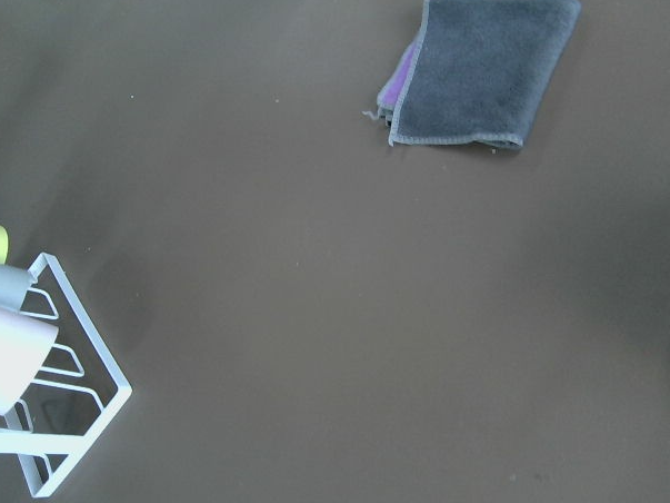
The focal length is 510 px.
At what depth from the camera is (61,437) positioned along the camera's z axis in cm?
44.3

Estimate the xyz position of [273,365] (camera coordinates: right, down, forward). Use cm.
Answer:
(-4.8, 8.9, 40.3)

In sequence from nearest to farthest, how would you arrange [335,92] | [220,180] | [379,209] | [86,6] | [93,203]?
[379,209] → [335,92] → [220,180] → [93,203] → [86,6]

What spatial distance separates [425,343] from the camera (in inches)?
13.77

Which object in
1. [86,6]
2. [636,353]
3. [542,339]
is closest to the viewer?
[636,353]

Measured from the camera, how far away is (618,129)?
0.33 metres

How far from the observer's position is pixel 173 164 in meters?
0.54

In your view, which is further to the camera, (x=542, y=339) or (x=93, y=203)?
(x=93, y=203)

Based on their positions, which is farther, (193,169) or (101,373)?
(193,169)

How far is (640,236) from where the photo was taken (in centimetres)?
30.7

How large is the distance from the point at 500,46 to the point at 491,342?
22.2cm

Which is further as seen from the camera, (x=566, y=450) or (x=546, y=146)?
(x=546, y=146)

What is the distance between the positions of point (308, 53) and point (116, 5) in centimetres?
39.0

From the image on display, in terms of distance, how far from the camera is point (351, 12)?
0.49 meters

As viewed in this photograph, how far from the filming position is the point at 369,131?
1.418 feet

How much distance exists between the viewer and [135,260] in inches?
20.63

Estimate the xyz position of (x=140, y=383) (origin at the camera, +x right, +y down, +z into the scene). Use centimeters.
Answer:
(-17.5, 11.9, 46.5)

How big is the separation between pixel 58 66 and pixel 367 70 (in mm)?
530

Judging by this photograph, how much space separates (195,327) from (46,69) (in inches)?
21.53

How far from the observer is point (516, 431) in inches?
12.02

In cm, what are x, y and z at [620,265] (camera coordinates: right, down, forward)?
(17.2, 0.8, 30.7)

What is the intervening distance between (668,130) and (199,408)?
39.4cm

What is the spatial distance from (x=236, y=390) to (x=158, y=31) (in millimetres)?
472
